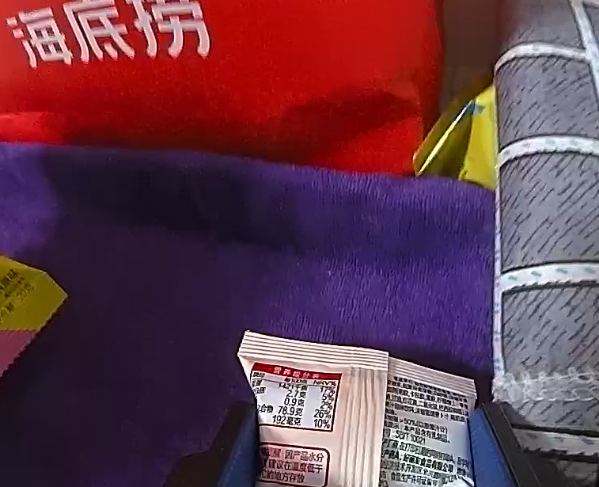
### What's the straight distance from the white packet located at (358,463) over to pixel (12,428)?
(a) 0.212 m (b) 0.143 m
b

### Given the white packet located at (358,463) and pixel (351,85), return the one closer to the camera.
(a) the white packet located at (358,463) (b) pixel (351,85)
a

### In this picture, how far from the camera is pixel (305,232)?
(a) 0.168 m (b) 0.088 m
a

### Depth-wise, which is further back, pixel (457,227) or pixel (527,323)?
(a) pixel (527,323) (b) pixel (457,227)
b

### Is pixel (12,428) less than 0.34 m from the camera?
(a) No (b) Yes
b

### Taking 0.4 m as the threshold, is pixel (158,218) beyond it from the camera?
(a) Yes (b) No
b

### what is distance of pixel (8,165) to the camera
(a) 0.210 m (b) 0.422 m (c) 0.104 m (d) 0.848 m
a

